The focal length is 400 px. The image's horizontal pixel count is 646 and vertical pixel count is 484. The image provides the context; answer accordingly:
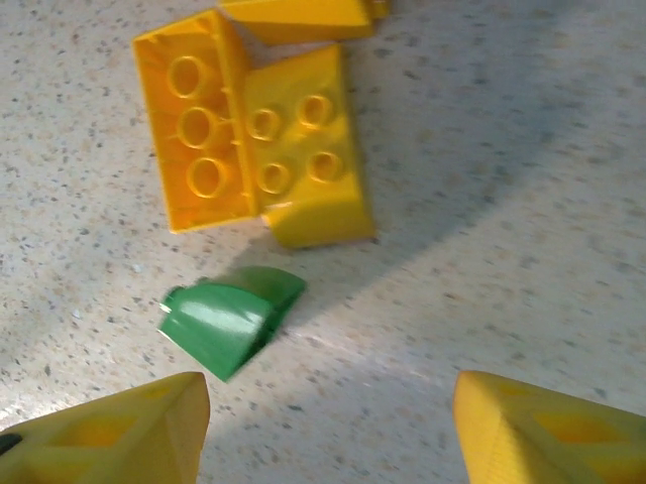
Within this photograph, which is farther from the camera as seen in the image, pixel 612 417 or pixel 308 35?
pixel 308 35

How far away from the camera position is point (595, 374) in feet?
0.398

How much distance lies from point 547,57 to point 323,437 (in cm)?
14.8

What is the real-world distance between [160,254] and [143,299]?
22mm

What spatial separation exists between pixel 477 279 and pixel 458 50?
0.072 metres

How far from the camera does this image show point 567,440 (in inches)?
2.83

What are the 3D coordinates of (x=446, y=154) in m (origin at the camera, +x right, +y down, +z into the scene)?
(0.039, -0.029, 0.125)

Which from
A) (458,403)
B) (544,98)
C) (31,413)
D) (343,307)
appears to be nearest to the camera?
(458,403)

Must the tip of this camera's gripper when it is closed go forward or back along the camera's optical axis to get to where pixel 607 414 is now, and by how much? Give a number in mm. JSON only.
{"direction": "back", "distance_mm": 25}

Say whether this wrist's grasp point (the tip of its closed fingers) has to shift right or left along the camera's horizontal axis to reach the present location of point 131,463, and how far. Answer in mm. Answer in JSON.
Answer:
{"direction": "left", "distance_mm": 31}

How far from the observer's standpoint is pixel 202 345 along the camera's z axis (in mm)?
121

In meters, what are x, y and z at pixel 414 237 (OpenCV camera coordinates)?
(0.030, -0.003, 0.131)

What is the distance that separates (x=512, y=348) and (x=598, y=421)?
6.2 cm

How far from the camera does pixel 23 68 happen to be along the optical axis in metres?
0.166

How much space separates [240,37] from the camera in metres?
0.126

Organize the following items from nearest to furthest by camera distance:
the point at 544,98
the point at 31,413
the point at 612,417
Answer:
the point at 612,417 → the point at 544,98 → the point at 31,413

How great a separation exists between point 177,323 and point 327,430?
0.232ft

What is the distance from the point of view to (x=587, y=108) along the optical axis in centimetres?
11.3

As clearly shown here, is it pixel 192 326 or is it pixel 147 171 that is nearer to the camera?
pixel 192 326

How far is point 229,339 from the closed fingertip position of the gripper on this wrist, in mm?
40

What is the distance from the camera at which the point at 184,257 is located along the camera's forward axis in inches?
6.16

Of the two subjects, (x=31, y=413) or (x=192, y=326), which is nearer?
(x=192, y=326)

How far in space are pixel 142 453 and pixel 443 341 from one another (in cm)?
9.9

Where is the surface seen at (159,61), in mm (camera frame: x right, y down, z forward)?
(-53, -59, 125)

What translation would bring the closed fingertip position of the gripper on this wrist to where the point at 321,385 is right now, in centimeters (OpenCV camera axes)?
(-0.3, 1.8, 5.4)

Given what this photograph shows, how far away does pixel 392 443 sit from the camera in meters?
0.143

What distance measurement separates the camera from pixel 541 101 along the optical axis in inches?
4.56
